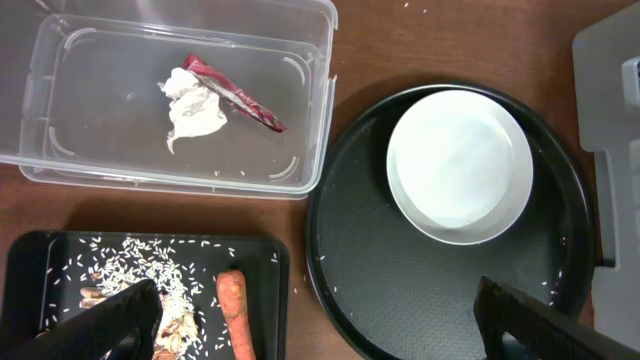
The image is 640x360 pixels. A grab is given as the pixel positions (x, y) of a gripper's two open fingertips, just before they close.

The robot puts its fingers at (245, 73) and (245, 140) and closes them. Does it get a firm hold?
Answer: Yes

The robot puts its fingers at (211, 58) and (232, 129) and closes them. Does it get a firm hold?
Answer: Yes

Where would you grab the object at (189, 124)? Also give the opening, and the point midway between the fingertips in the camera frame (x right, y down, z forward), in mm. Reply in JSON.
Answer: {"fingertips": [[206, 58], [220, 133]], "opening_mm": 90, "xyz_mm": [-123, -97, 371]}

